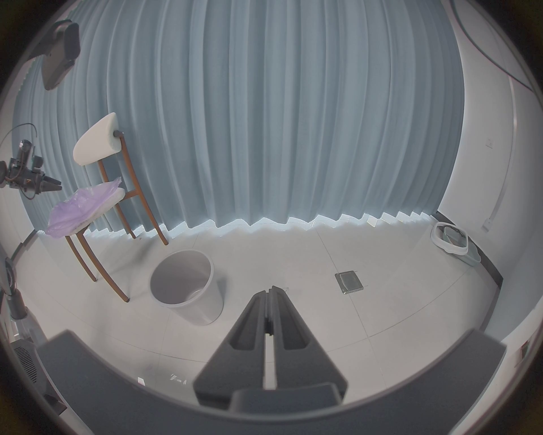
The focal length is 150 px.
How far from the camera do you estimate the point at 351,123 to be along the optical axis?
666mm

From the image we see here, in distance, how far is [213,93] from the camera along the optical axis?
54.4cm

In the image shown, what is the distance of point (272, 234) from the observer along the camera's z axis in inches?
36.40

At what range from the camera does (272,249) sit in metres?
0.813

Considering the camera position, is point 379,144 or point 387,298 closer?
point 387,298

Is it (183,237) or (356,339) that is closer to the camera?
(356,339)

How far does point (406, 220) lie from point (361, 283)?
0.924 meters

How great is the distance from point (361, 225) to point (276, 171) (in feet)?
2.400

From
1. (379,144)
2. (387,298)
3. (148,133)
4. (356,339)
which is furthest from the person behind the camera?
(379,144)

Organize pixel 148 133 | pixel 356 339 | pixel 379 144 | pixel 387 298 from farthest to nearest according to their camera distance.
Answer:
pixel 379 144, pixel 148 133, pixel 387 298, pixel 356 339

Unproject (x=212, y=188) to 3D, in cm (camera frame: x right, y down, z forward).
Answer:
(-32.2, -16.0, 76.6)

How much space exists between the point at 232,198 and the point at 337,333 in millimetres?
880

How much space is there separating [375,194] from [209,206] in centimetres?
115.1

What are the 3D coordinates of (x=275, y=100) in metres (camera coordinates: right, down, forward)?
(0.020, -0.577, 0.605)

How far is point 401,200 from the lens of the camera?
3.036ft

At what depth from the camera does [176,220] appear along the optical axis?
912mm

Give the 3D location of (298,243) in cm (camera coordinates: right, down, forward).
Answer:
(16.0, 14.9, 84.9)

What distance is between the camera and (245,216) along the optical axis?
3.105 feet

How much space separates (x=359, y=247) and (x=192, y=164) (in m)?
1.097

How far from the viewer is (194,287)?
56.0cm

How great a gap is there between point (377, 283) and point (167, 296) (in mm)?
909

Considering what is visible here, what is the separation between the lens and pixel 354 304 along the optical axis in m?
0.519
